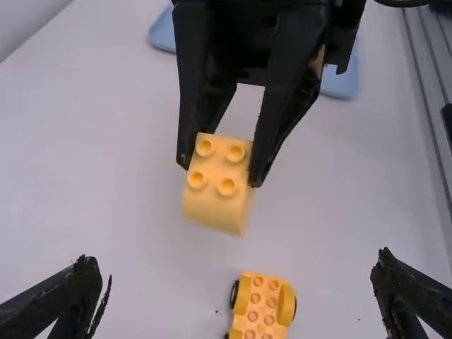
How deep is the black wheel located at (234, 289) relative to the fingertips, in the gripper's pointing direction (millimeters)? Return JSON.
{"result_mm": 126}
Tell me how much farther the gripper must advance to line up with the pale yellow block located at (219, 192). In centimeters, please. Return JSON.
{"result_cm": 4.4}
